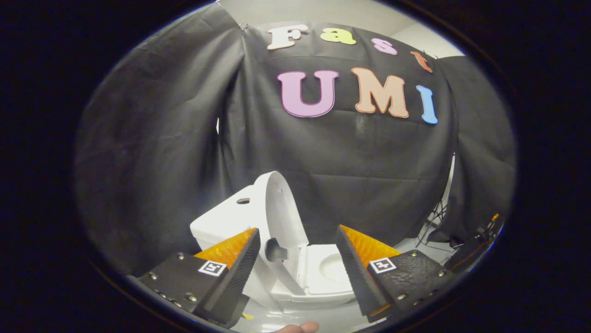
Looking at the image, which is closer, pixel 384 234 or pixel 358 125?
pixel 358 125

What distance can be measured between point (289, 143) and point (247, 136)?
22.2cm

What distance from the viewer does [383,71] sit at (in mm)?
575

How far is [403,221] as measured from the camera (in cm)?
75.2

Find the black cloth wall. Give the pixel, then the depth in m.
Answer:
(359, 175), 0.736 m

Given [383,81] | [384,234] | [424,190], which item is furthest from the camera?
[384,234]

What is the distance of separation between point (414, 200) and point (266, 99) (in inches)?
43.31

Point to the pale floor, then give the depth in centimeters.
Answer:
(416, 243), 84.1 centimeters

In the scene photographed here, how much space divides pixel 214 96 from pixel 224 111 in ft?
0.41

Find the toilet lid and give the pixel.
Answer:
(279, 217)

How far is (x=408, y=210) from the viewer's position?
0.73 m

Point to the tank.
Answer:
[226,217]

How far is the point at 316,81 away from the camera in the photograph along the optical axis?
26.03 inches

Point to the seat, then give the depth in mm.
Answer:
[325, 273], 447 mm

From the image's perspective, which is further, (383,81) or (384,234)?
(384,234)

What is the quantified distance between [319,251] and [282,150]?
570 millimetres

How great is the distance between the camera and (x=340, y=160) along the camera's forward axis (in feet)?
2.42

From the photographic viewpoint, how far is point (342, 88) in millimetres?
643

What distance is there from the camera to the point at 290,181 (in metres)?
0.79

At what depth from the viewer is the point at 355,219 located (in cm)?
78.2

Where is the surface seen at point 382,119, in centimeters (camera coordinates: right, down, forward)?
(43.9, -32.1, 66.9)

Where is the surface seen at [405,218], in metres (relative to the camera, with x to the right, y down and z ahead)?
(0.674, 0.338, 0.746)
